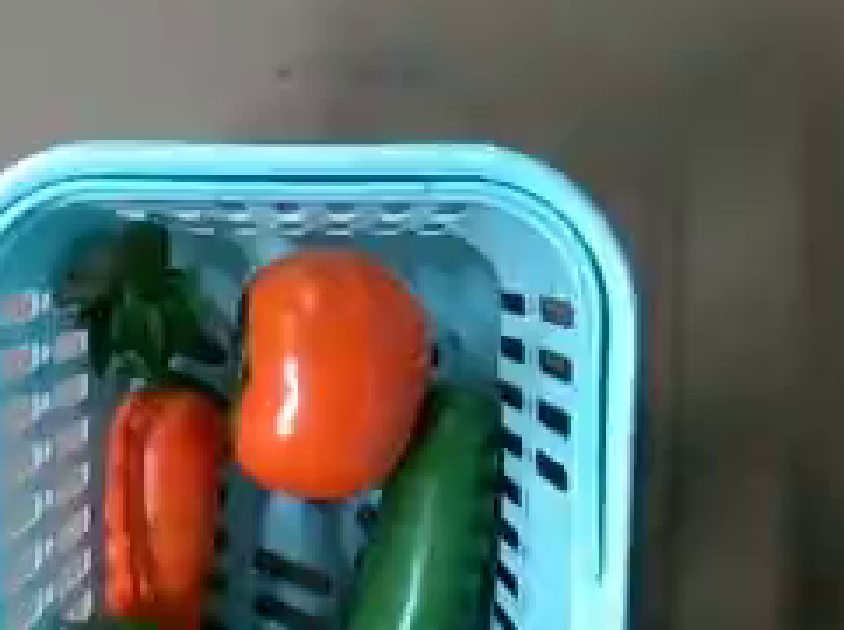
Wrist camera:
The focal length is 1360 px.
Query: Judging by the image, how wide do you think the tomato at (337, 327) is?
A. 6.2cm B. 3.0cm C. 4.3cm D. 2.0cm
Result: A
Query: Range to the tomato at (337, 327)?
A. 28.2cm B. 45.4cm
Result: B
